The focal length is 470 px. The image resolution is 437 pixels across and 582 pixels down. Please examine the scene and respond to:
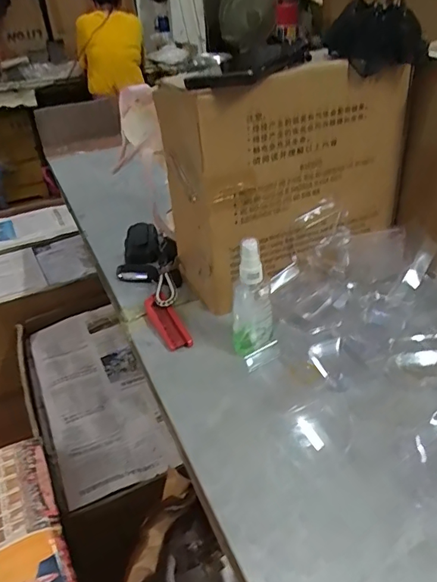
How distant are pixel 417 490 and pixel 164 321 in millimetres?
337

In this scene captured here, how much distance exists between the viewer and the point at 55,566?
618mm

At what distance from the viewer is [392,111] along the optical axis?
56.7 centimetres

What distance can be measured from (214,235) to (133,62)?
2154mm

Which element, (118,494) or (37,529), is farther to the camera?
(118,494)

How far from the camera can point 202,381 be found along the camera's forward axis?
0.504 meters

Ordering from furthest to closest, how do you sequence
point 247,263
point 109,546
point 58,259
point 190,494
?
point 58,259, point 109,546, point 190,494, point 247,263

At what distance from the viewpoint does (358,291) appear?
57.1cm

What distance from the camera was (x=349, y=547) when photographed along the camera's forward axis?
343 millimetres

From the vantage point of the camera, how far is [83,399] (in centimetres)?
98.9

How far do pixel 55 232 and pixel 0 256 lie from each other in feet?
0.720

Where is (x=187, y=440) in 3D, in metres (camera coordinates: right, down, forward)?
(-0.029, 0.140, 0.439)

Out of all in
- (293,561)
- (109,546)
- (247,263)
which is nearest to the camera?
(293,561)

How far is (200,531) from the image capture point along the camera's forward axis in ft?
2.183

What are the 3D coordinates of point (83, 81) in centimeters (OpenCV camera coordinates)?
(-74.1, -114.4, 255.8)

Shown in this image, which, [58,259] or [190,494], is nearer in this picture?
[190,494]

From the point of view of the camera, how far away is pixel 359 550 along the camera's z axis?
341 millimetres

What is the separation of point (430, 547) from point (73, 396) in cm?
81.1

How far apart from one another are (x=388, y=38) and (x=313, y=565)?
0.512 meters

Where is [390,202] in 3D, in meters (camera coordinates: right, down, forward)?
(0.234, -0.121, 0.637)

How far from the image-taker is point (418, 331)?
502mm

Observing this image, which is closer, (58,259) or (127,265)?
(127,265)

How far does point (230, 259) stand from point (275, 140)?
0.147 m
